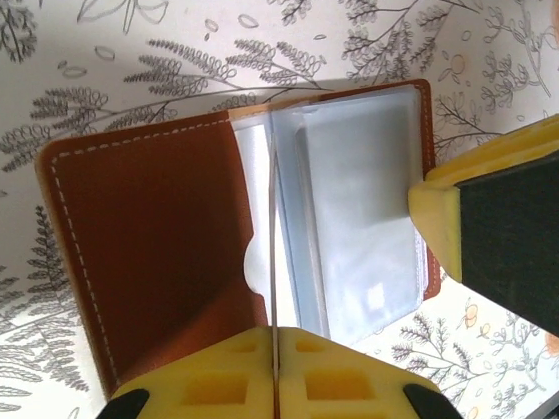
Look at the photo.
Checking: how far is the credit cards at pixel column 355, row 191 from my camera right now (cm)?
Around 14.4 centimeters.

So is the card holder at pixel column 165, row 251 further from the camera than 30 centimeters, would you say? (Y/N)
N.

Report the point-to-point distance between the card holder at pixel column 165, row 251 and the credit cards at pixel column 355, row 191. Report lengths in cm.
Around 7.1 centimeters.

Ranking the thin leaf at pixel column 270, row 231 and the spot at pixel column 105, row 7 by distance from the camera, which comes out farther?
The thin leaf at pixel column 270, row 231.

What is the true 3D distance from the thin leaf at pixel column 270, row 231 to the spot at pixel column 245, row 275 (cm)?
Around 1.8 centimeters.

